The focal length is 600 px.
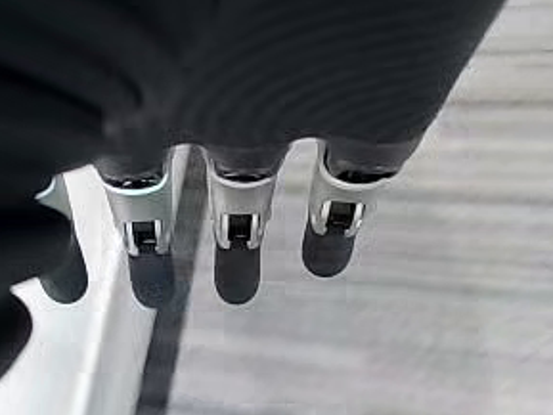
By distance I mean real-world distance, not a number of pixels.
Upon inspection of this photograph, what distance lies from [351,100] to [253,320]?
1.910 feet

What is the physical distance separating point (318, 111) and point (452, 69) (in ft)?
0.063

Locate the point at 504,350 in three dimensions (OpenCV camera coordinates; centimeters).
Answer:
(22.0, 14.2, 61.0)

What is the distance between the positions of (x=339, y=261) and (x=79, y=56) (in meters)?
0.154

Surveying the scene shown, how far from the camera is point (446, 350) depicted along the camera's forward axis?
0.617 metres

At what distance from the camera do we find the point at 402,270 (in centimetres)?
64.7

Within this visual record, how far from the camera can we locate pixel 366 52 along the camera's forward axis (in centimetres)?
7.8

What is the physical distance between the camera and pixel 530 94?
2.241 feet

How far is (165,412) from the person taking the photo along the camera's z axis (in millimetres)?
643

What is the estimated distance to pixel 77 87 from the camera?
63 millimetres

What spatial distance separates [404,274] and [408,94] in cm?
57.1

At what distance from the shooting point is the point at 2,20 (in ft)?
0.167

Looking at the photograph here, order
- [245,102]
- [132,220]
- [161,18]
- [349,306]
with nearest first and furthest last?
[161,18] → [245,102] → [132,220] → [349,306]

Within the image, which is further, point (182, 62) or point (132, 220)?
point (132, 220)

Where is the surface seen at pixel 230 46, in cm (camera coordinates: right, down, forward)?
(-0.6, -1.8, 7.4)

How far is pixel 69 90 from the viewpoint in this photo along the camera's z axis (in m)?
0.062

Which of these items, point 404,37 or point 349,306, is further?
point 349,306

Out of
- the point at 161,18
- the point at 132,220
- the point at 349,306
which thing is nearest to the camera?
the point at 161,18

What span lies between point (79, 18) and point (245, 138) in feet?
0.153

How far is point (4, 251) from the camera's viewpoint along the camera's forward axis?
0.059m

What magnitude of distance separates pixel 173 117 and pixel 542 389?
602mm

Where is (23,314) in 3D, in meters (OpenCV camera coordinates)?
(-0.031, 0.013, 0.070)
